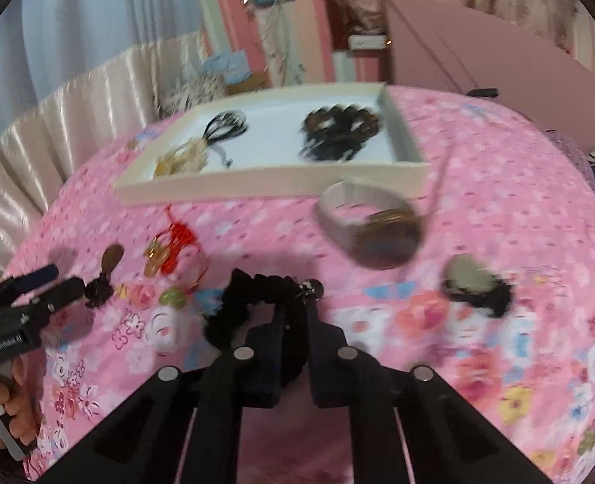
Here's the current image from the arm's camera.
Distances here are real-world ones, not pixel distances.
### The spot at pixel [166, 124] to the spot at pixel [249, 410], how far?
It's about 20.7 in.

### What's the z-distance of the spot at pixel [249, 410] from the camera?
Roughly 4.1 in from the viewpoint.

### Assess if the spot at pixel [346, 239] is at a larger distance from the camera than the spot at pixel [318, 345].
yes

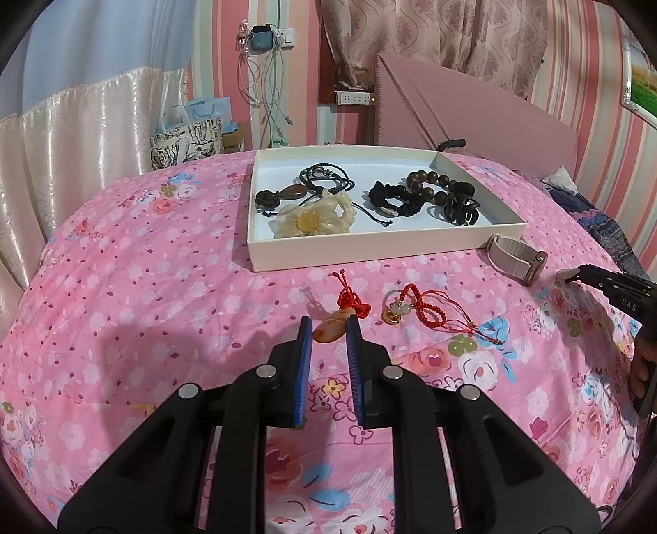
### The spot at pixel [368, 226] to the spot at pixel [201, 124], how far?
It's about 23.6 in.

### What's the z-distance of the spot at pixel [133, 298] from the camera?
Roughly 7.0 in from the viewpoint.

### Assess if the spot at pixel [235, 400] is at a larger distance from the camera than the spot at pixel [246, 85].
no

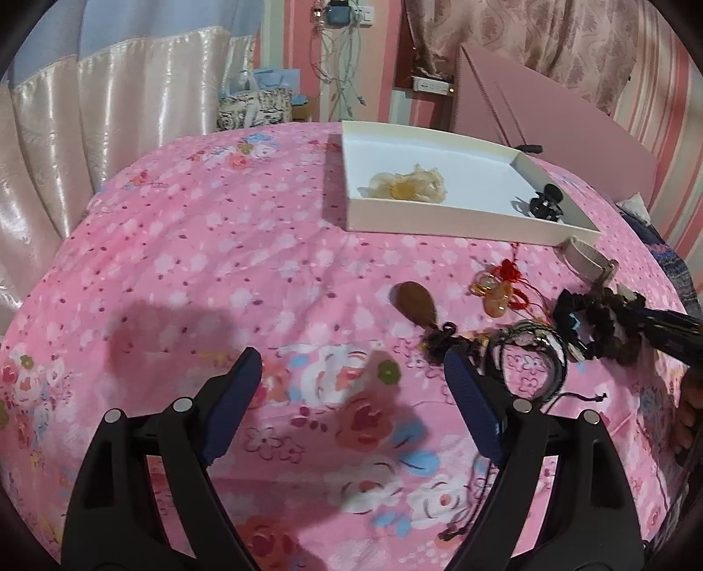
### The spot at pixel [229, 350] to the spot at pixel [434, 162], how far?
It's about 14.0 in.

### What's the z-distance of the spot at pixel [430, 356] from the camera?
Roughly 6.2 in from the viewpoint.

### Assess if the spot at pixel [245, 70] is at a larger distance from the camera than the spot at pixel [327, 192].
yes

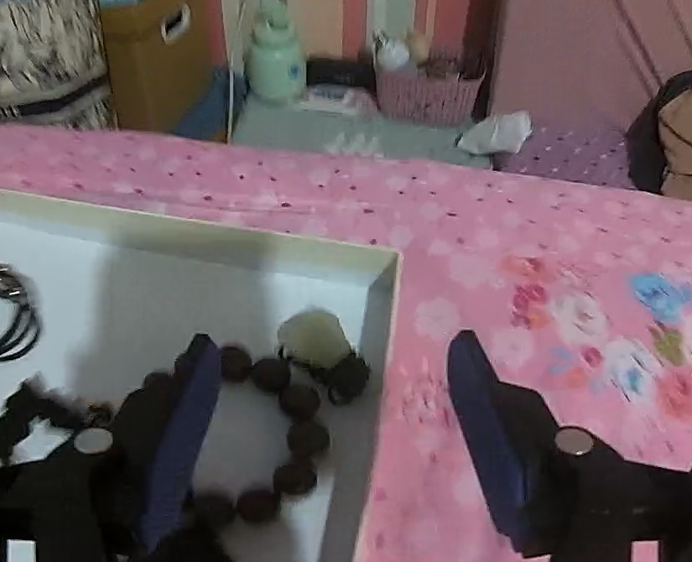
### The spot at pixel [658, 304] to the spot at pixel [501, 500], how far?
It's about 10.2 in.

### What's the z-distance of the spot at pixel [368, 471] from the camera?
Roughly 7.8 in from the viewpoint.

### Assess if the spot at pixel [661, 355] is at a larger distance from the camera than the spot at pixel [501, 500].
yes

